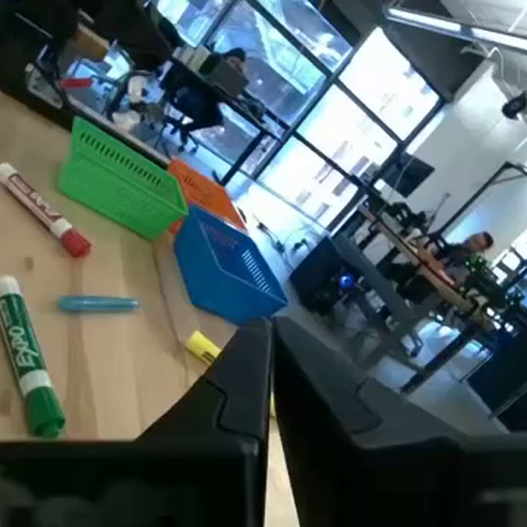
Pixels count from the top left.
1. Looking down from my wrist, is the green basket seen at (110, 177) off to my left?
yes
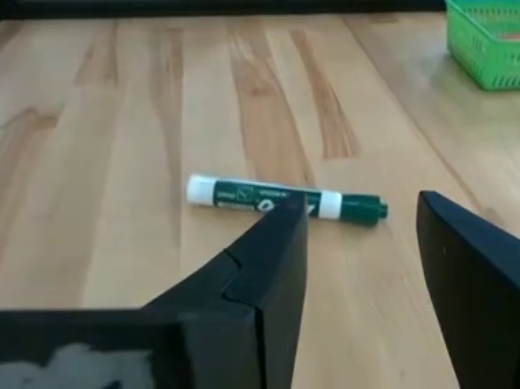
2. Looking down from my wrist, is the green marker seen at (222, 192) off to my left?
yes
